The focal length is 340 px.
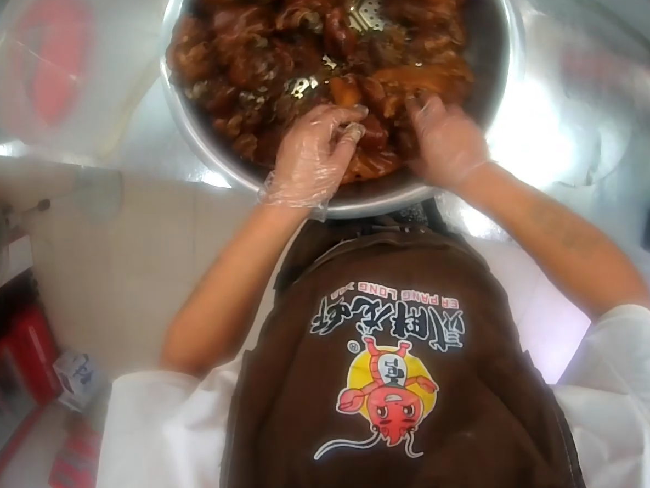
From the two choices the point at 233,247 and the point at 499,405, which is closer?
the point at 499,405

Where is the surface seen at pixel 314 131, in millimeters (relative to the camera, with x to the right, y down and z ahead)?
(-13, -128, 368)

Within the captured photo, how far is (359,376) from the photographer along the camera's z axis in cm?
23.6

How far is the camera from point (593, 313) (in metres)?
0.282

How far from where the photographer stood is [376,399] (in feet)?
0.738

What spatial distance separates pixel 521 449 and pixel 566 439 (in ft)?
0.119

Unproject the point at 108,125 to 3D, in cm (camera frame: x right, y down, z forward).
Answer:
(-51.8, -27.6, 64.2)

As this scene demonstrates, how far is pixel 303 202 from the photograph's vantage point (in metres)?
0.378

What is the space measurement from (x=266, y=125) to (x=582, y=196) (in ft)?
2.274

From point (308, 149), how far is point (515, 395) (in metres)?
0.318

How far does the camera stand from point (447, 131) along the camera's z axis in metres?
0.401

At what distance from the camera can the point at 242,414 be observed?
212 millimetres

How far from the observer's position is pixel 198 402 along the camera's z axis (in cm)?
22.2

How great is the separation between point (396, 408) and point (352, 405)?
0.110ft

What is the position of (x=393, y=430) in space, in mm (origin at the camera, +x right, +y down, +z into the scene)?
(45, 129, 205)

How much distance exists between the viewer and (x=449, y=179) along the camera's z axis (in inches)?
15.40

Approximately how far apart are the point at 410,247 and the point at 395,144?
24.6cm

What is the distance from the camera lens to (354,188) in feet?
1.925

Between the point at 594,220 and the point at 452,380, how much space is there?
0.658m
